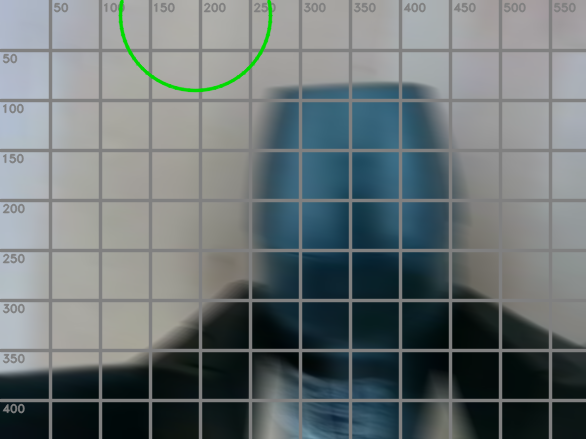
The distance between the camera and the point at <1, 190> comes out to 11.7 cm.
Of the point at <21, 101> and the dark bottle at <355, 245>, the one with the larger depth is the point at <21, 101>.
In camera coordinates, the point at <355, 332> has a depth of 7.4 cm.
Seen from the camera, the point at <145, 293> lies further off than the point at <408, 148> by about 4.3 cm.
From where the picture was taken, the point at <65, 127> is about 11.3 cm away.
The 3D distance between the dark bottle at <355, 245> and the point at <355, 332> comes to 1.7 cm.
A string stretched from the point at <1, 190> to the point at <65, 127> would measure 2.7 cm.
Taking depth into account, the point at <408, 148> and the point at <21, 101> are 10.8 cm apart.
